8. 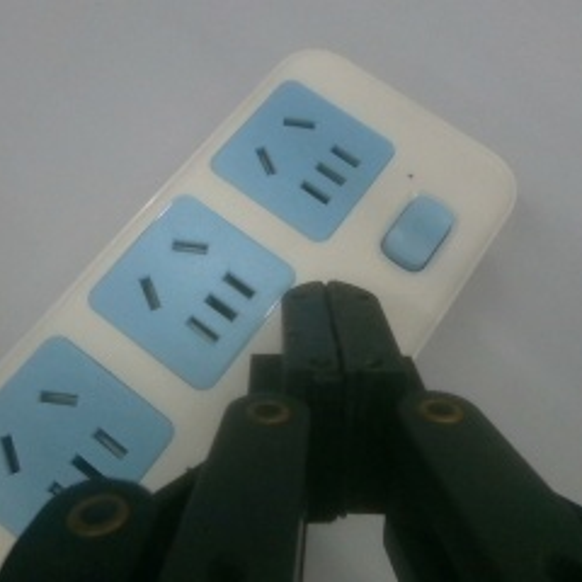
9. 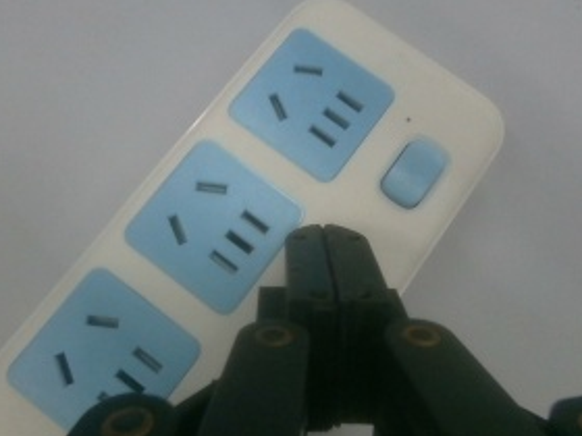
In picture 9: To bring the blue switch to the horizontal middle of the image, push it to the left.
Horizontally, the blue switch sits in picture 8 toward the right.
